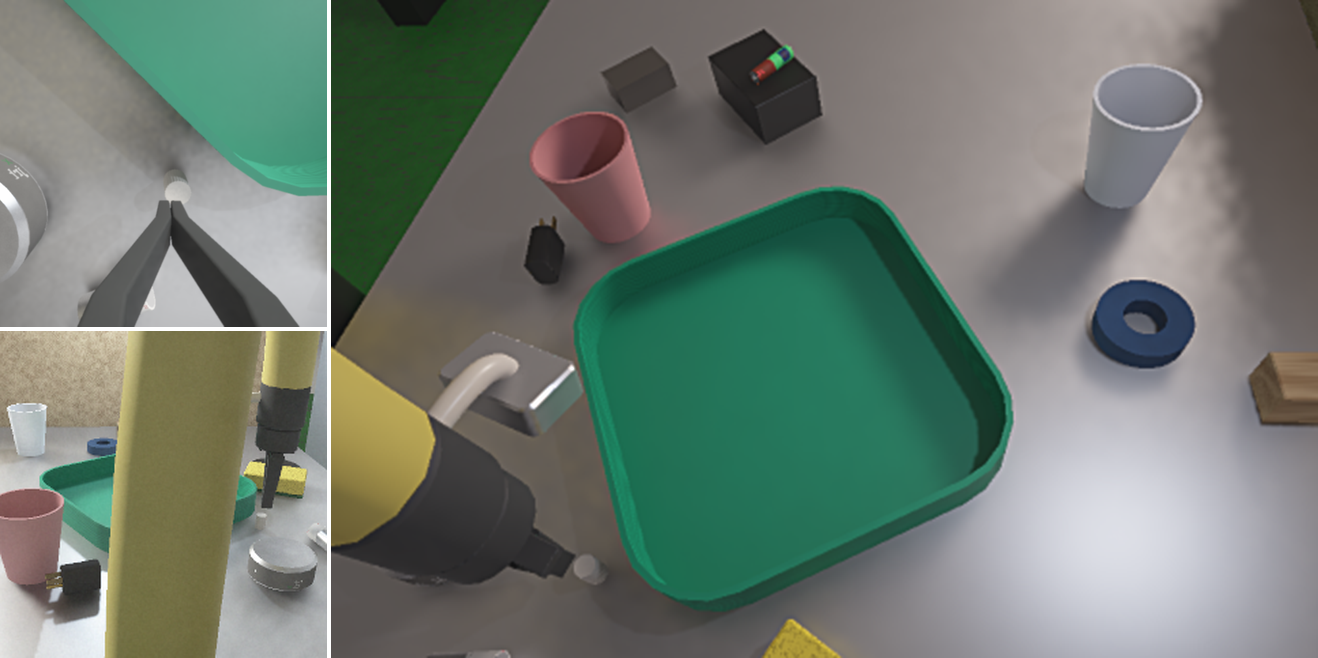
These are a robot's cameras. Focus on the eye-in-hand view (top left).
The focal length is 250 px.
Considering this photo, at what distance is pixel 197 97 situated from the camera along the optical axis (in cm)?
15.2

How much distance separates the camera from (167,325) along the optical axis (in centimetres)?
20.6

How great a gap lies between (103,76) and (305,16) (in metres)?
0.118

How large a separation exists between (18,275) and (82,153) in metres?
0.112

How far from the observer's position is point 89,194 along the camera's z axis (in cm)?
17.0

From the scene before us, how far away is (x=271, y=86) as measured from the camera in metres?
0.152

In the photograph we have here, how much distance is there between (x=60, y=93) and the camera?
0.494 ft

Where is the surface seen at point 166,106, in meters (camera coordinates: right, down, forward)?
(0.002, -0.035, 0.156)

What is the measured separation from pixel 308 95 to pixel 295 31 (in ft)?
0.123

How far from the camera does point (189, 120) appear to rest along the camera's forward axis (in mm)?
119

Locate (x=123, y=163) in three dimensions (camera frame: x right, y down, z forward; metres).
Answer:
(-0.027, 0.000, 0.165)

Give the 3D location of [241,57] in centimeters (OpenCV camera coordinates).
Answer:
(4.5, -6.1, 14.7)

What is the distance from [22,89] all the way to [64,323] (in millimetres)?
184

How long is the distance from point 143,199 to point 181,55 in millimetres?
95

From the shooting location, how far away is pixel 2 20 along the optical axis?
13.8 centimetres

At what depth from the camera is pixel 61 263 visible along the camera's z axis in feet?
0.608

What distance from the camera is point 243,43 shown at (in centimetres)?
14.5
